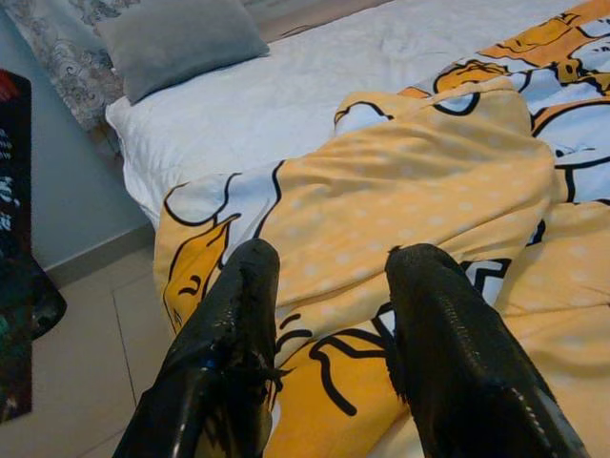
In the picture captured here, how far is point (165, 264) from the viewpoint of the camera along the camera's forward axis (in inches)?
17.59

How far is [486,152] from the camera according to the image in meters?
0.344

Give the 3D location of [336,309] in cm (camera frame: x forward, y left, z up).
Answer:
(27.0, -2.3, -5.7)

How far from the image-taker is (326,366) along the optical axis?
0.796 ft

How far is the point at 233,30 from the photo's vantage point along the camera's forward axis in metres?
1.006

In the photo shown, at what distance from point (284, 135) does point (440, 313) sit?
57.6 centimetres

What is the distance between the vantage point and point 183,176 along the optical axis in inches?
24.25

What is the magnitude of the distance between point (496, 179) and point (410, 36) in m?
0.722

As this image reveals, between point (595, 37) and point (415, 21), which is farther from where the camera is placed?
point (415, 21)

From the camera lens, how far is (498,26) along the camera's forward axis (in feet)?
2.682

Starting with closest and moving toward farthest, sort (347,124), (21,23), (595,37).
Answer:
1. (347,124)
2. (595,37)
3. (21,23)

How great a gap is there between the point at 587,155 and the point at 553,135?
52mm

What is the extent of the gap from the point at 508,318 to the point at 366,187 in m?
0.165

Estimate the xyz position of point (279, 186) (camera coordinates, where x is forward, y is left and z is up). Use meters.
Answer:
(0.400, 0.025, 0.042)

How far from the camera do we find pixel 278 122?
2.185ft

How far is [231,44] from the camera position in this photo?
1009mm

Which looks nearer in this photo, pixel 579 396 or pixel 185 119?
pixel 579 396

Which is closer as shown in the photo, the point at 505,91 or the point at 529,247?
the point at 529,247

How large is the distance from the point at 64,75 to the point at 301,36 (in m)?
0.663

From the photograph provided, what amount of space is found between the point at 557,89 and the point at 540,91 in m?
0.021

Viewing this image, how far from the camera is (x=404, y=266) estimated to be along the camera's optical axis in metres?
0.093

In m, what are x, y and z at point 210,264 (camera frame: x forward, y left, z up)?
(0.381, 0.092, -0.036)

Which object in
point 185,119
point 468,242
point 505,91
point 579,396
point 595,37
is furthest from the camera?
point 185,119
